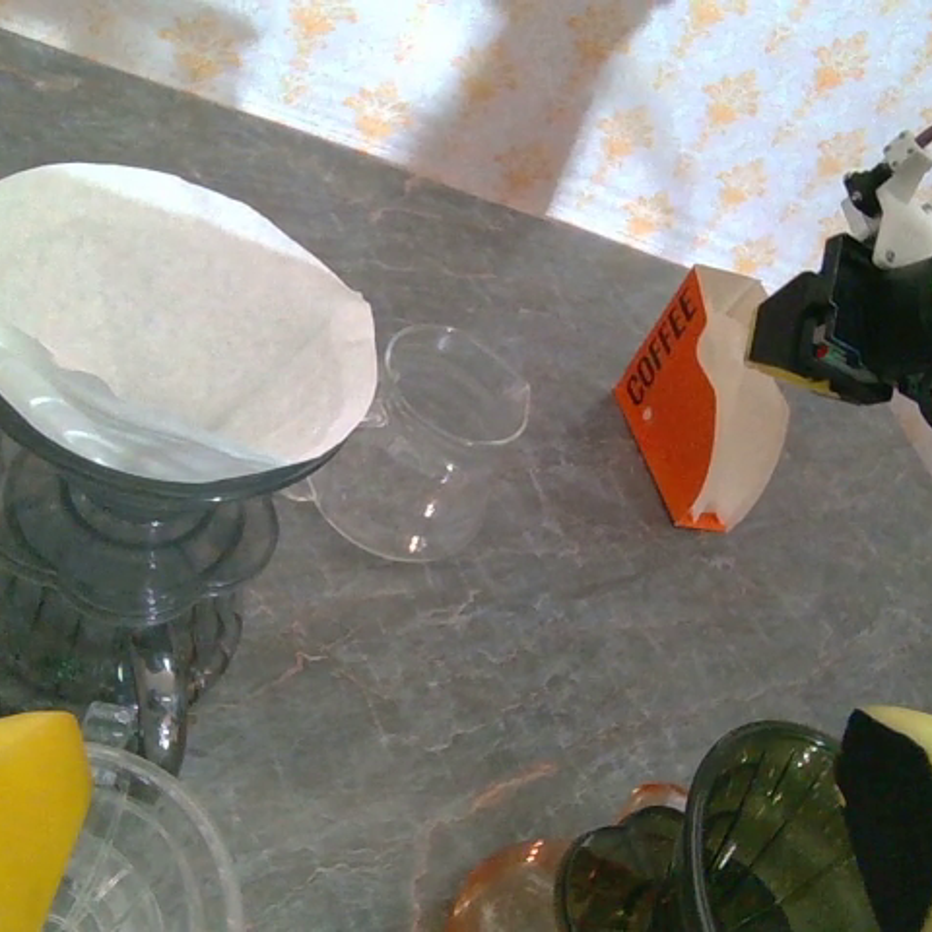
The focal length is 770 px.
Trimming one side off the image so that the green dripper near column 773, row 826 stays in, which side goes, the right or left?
left
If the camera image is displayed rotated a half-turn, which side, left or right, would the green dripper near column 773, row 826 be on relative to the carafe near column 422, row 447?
left
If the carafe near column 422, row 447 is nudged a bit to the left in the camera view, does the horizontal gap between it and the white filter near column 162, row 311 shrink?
yes
